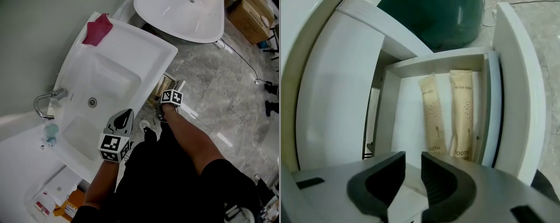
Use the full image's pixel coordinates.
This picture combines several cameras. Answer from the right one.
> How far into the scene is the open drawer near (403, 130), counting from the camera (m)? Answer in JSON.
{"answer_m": 0.238}
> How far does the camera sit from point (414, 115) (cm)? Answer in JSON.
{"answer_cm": 22.6}
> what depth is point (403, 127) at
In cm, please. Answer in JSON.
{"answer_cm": 24.0}
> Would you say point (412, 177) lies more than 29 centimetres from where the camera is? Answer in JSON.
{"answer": false}
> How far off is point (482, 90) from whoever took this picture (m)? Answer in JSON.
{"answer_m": 0.153}
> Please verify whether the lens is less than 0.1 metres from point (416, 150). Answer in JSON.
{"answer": false}
